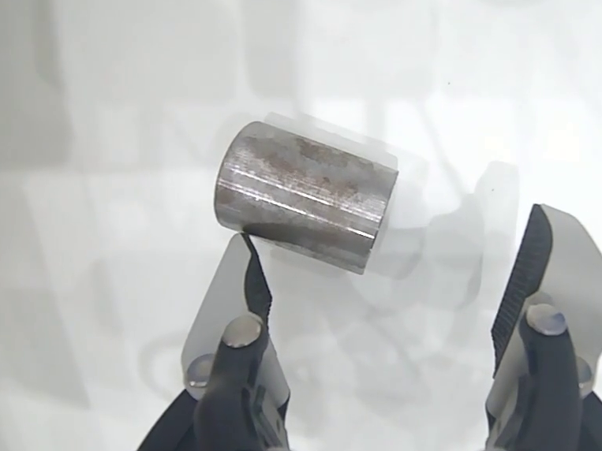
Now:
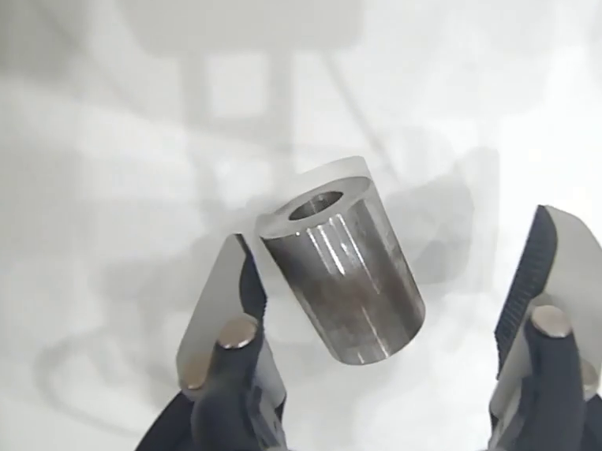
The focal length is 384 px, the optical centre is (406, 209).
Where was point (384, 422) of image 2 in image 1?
[406, 414]
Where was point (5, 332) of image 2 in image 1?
[82, 363]
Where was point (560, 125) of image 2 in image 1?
[459, 58]
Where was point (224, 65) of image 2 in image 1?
[152, 113]
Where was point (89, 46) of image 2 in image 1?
[68, 130]
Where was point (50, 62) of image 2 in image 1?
[51, 151]
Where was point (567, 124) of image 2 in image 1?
[467, 54]
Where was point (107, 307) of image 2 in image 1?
[140, 330]
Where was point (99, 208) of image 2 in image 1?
[110, 251]
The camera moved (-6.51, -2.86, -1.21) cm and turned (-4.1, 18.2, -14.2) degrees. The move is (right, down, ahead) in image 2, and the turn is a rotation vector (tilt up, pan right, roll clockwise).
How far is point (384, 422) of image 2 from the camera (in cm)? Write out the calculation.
Match in image 1: (406, 414)
Lens distortion: small
Corrected for the turn = (406, 414) rotated by (4.1, -18.2, 14.2) degrees = (233, 371)
Parallax in x = 233 - 384 = -151 px
Pixels from centre = 233 - 406 = -173 px
Depth = (focal length * move right - pixels from centre * move ahead) / parallax = (384 * (-6.51) - (-173) * (-1.21)) / (-151) = (-2499.84 - 209.33) / (-151) = -2709.17 / (-151) = 17.9 cm
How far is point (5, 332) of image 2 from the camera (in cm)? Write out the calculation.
Match in image 1: (82, 363)
Lens distortion: too large to triangulate
Depth ≈ 13.2 cm
